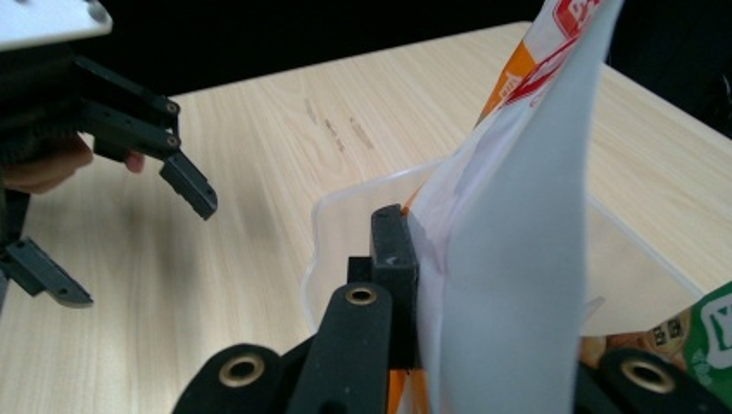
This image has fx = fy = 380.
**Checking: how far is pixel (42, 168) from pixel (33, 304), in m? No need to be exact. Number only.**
0.10

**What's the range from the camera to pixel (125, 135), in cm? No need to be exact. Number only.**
20

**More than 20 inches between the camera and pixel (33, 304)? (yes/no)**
no

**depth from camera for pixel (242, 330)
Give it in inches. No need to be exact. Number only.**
9

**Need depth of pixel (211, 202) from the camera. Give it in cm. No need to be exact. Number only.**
22

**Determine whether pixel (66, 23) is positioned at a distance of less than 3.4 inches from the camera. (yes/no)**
no

